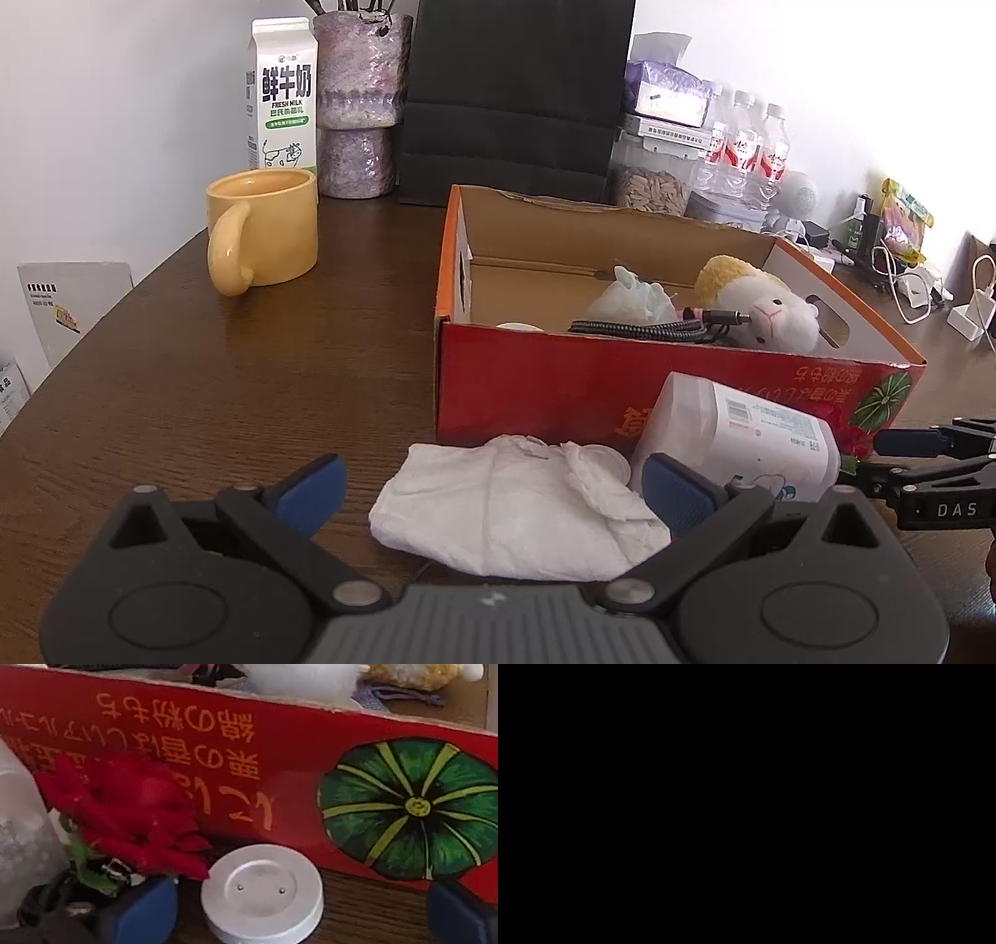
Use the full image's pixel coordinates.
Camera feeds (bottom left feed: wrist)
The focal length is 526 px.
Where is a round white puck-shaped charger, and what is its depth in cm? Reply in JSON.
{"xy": [265, 901], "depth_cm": 16.6}
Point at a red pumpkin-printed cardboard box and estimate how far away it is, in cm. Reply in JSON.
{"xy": [416, 808], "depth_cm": 15.2}
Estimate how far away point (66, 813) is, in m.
0.146
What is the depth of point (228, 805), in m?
0.178
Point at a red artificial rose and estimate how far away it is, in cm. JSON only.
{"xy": [135, 813], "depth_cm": 14.6}
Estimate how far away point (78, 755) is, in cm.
19.0
